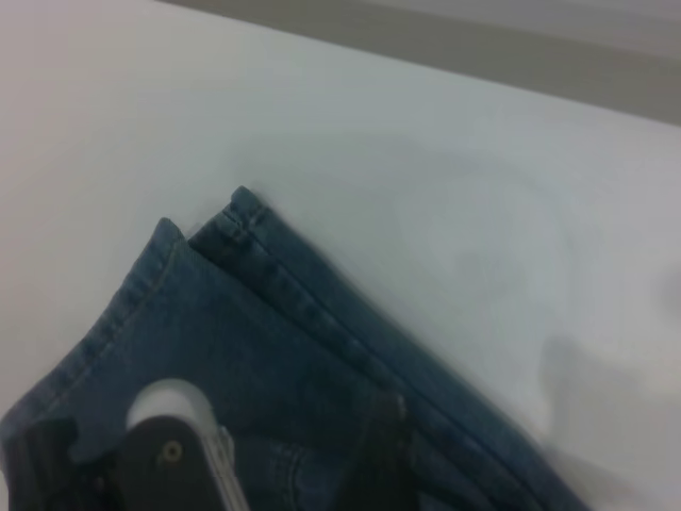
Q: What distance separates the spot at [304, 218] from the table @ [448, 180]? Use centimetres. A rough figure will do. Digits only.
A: 8
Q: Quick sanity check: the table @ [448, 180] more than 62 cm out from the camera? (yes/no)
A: No
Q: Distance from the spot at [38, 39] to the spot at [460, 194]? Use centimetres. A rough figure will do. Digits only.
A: 33
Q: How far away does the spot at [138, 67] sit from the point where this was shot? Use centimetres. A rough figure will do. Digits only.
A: 43
